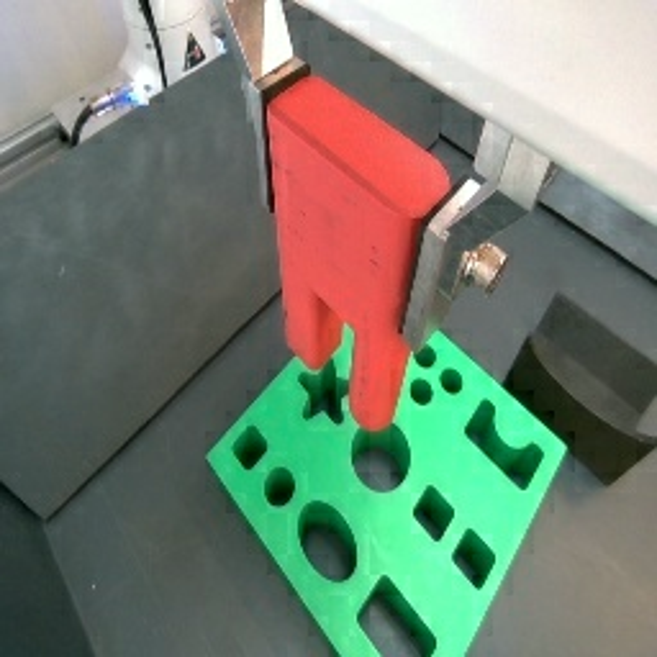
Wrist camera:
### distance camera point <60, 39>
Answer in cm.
71.0 cm from the camera.

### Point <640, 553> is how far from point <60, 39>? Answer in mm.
Around 994 mm, point to point.

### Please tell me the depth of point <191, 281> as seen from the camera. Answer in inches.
The depth is 17.6 in.

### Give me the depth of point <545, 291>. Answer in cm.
Point <545, 291> sits about 50.5 cm away.

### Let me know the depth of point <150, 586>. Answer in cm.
Looks like 36.3 cm.

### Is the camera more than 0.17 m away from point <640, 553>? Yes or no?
yes

